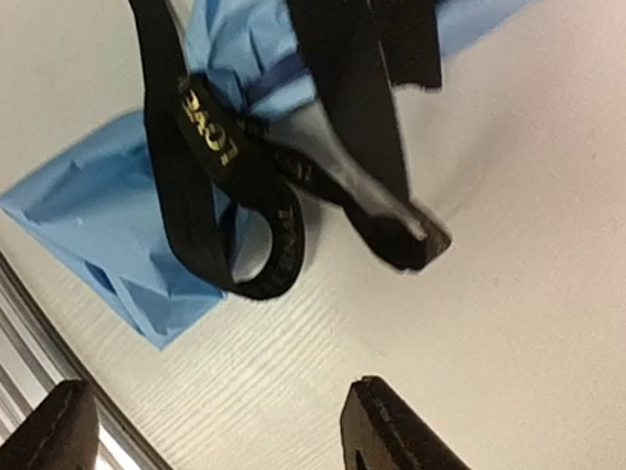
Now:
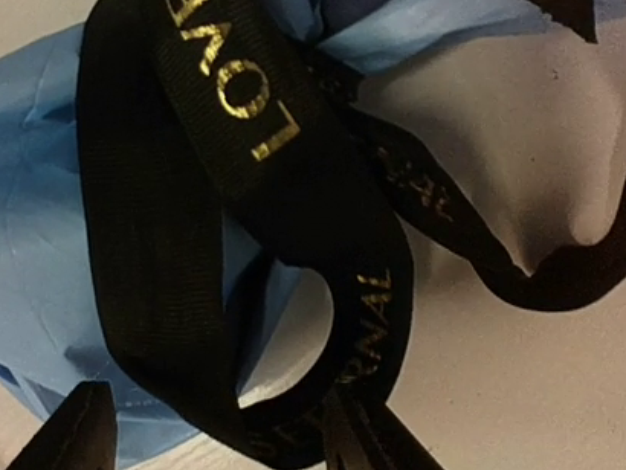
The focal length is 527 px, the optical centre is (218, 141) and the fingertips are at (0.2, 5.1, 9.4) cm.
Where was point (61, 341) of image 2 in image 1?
[148, 249]
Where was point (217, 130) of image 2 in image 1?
[207, 154]
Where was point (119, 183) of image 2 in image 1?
[168, 178]
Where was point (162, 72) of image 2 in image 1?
[182, 130]
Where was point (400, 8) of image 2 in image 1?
[278, 96]
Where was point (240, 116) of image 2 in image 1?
[216, 149]
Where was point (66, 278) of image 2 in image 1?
[150, 221]
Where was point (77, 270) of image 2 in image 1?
[155, 217]
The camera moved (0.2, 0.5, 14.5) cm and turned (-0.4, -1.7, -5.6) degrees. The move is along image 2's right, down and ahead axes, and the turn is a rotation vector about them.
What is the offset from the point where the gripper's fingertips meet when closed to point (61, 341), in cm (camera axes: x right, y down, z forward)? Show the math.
In image 1: (148, 249)
Lens distortion: too large to triangulate
Depth by eye ~ 10.0 cm
Right of the camera ~ -3.2 cm
Down from the camera ~ 4.1 cm
From the fingertips = (right, down, depth) - fingertips = (-3.2, 4.1, 10.0) - (0.2, 5.1, 9.4) = (-3.4, -1.0, 0.6) cm
Between the fingers? maybe
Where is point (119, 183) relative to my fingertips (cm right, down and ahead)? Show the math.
In image 1: (168, 178)
Lens distortion: small
With the camera's turn undone = (168, 178) rotated by (0.4, 1.7, 5.6) degrees = (181, 170)
Shift in x = 181 - 119 = 62 px
Pixels from centre = 181 - 218 = -37 px
Depth = (focal length * move right - pixels from centre * move ahead) / shift = (527 * 0.2 - (-37) * 14.5) / 62 = (105.4 - (-536.5)) / 62 = 641.9 / 62 = 10.4 cm
Right of the camera = (x - centre x) * depth / focal length = (119 - 218) * 10.4 / 527 = -2.0 cm
Down from the camera = (y - centre y) * depth / focal length = (183 - 141) * 10.4 / 527 = 0.8 cm
From the fingertips = (right, down, depth) - fingertips = (-2.0, 0.8, 10.4) - (0.2, 5.1, 9.4) = (-2.2, -4.3, 1.0) cm
Between the fingers? no
